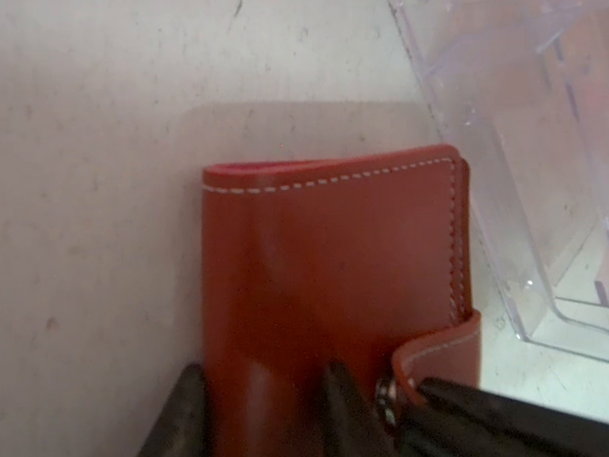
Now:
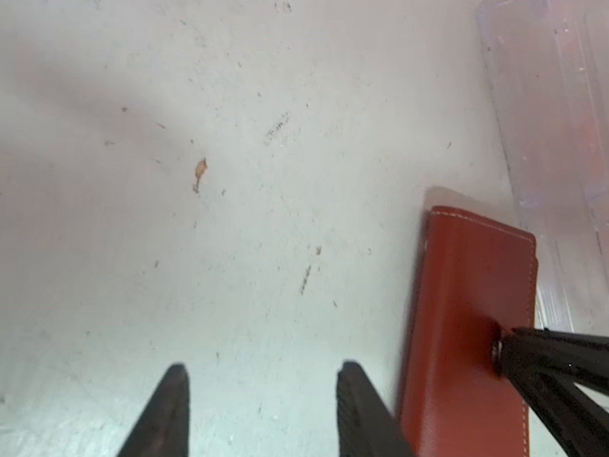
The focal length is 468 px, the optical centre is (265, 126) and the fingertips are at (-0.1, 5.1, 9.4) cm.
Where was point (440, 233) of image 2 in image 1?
[227, 232]
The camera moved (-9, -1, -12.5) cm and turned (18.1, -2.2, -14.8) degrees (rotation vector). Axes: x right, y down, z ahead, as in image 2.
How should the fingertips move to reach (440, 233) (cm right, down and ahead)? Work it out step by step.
Match in image 1: (227, 232)
Lens distortion: small
Without the rotation = (227, 232) rotated by (-18.1, 2.2, 14.8) degrees = (191, 390)
Disparity in x = 191 - 440 = -249 px
Pixels from centre = 191 - 265 = -74 px
Depth = (focal length * move right - pixels from centre * move ahead) / disparity = (468 * (-9) - (-74) * (-12.5)) / (-249) = (-4212 - 925) / (-249) = -5137 / (-249) = 20.6 cm
Right of the camera ~ 7.7 cm
Down from the camera ~ 4.4 cm
Offset = (right, down, depth) - fingertips = (7.7, 4.4, 20.6) - (-0.1, 5.1, 9.4) = (7.8, -0.7, 11.2) cm
Is that point where the fingertips would close? no
